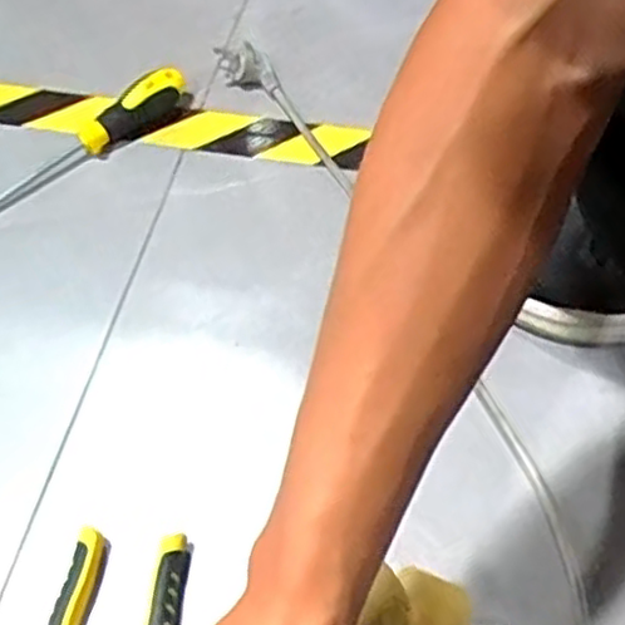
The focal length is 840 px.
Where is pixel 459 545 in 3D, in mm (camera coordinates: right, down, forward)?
(85, 134, 487)

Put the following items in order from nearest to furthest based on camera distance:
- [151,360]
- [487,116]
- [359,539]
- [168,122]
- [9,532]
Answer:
[487,116] < [359,539] < [9,532] < [151,360] < [168,122]

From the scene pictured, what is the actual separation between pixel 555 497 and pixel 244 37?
466mm

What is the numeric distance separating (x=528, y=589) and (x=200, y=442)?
0.22m

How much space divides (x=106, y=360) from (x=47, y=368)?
0.05m

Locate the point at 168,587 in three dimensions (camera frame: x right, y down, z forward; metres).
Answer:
(-0.080, 0.152, 0.466)

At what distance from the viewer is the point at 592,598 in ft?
1.55

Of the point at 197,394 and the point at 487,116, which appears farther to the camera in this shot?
the point at 197,394

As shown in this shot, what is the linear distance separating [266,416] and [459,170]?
0.33m

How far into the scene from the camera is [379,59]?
0.77 meters

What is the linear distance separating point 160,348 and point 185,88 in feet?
0.83

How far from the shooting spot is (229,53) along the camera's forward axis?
0.72m

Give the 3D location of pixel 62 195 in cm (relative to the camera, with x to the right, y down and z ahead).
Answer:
(-19.8, -9.3, 66.3)

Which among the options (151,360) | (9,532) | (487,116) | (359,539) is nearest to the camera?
(487,116)

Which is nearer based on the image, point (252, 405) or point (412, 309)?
point (412, 309)

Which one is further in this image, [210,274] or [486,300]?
[210,274]

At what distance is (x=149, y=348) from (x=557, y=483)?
0.922 ft

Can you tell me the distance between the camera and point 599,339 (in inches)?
22.13

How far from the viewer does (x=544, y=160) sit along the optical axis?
0.27 metres

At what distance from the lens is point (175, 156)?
681 millimetres

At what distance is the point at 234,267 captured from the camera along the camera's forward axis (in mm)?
619

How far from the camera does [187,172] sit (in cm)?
67.3

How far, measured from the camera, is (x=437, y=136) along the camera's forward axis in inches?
10.24
